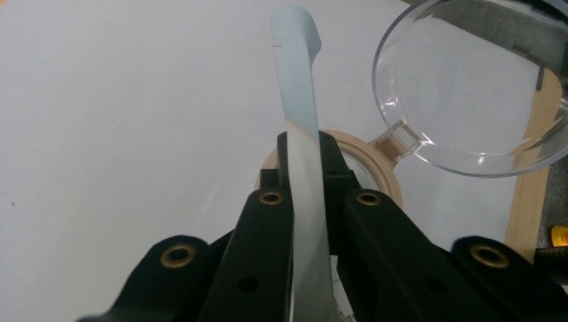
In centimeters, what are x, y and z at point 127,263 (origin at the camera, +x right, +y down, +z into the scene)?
(-11.7, 7.7, 21.6)

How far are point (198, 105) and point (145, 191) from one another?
0.087 meters

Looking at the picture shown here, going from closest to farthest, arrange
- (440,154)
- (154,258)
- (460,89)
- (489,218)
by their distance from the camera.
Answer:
1. (154,258)
2. (440,154)
3. (489,218)
4. (460,89)

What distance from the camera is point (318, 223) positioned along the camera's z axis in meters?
0.083

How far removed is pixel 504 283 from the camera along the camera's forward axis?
5.4cm

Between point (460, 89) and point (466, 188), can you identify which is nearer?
point (466, 188)

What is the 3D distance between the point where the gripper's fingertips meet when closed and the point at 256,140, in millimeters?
153

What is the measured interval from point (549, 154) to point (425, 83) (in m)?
0.212

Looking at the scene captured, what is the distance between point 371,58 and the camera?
299mm

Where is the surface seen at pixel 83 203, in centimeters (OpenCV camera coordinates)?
(-15.6, 3.3, 22.5)

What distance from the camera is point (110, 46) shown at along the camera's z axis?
270 mm

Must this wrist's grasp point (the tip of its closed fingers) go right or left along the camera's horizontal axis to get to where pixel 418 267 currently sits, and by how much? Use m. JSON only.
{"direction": "right", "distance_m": 0.021}

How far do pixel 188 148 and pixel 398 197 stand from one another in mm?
173

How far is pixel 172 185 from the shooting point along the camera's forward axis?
23.7 centimetres

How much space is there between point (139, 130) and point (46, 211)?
0.091 m

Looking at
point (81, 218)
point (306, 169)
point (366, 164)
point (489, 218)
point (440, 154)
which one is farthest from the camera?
point (489, 218)

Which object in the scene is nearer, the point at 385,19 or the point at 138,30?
the point at 138,30

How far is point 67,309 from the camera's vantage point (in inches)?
7.99

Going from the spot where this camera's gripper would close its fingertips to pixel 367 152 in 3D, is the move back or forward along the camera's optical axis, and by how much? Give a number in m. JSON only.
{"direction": "forward", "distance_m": 0.054}

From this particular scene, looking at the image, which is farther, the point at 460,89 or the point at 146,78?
the point at 460,89

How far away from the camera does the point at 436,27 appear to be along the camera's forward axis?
12.66 inches

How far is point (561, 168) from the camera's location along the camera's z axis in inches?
44.24

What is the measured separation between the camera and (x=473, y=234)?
254 mm

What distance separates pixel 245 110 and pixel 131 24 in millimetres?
142

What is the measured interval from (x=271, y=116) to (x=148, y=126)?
108 mm

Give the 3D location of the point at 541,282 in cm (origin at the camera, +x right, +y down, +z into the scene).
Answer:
(4.8, 2.3, 5.4)

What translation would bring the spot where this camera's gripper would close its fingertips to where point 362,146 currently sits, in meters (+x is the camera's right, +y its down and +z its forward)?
(0.039, -0.003, 0.054)
